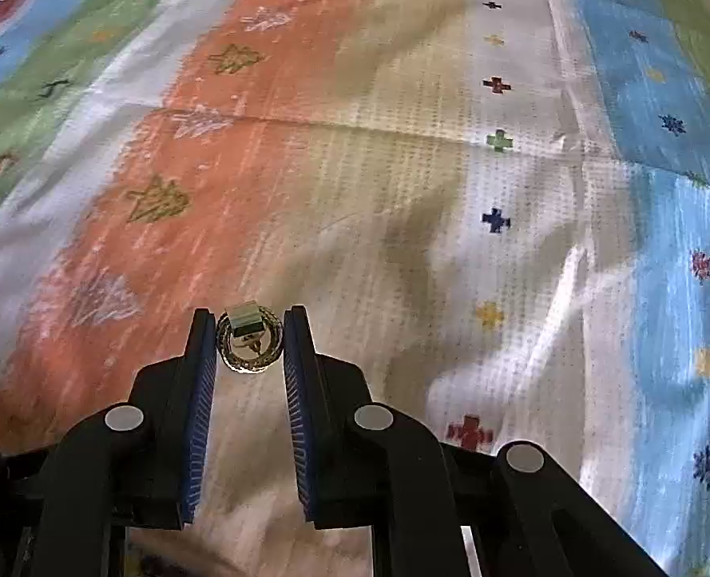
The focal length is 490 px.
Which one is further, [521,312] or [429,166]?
[429,166]

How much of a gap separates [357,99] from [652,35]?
309 millimetres

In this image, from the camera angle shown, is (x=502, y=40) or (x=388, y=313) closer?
(x=388, y=313)

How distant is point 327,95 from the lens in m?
0.306

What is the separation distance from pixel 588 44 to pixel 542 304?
9.83 inches

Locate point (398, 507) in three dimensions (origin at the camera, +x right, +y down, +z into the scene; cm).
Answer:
(0.7, 3.1, 6.4)

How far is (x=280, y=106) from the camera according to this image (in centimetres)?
30.2

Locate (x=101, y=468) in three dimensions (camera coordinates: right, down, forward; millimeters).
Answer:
(-36, 29, 63)

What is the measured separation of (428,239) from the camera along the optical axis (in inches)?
10.00

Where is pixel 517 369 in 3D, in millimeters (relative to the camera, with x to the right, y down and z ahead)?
(76, 39, 220)

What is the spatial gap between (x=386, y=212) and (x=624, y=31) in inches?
12.20

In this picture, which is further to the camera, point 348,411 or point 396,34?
point 396,34

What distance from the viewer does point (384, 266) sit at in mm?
248

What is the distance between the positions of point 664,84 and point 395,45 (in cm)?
22.9

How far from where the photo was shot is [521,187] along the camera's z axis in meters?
0.267

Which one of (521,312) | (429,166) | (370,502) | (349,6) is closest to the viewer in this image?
(370,502)

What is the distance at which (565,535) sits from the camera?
0.202ft

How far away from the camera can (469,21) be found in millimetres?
349

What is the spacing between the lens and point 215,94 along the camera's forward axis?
312mm

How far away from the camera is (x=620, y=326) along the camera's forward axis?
0.229m

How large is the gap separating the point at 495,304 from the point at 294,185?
0.129 meters

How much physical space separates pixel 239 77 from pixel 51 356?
22.8 centimetres

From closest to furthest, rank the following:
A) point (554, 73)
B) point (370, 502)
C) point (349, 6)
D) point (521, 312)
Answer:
point (370, 502) < point (521, 312) < point (554, 73) < point (349, 6)
